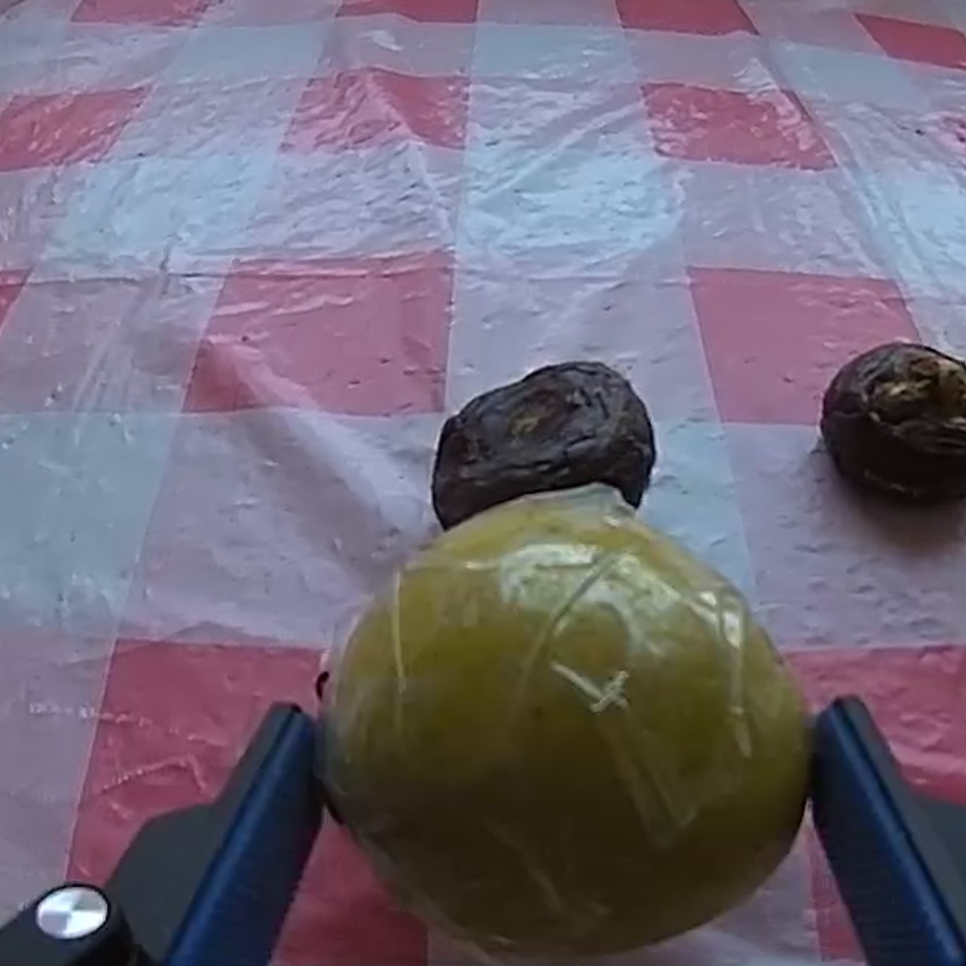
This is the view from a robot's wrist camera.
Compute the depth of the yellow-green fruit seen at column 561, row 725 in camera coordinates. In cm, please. 10 cm.
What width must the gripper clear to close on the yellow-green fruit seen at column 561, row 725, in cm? 5 cm.
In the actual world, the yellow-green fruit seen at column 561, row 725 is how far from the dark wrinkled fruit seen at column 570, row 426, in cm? 7 cm.
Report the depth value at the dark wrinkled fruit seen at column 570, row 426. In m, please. 0.16 m.
